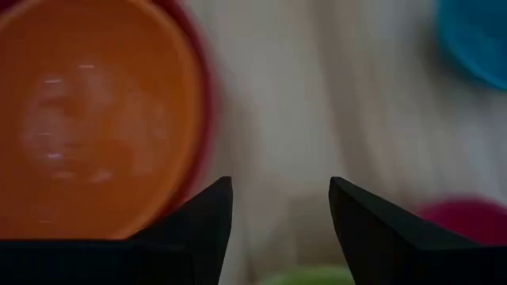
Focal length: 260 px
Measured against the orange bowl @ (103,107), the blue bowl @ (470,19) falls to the right in the image.
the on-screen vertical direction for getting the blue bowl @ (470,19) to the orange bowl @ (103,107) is down
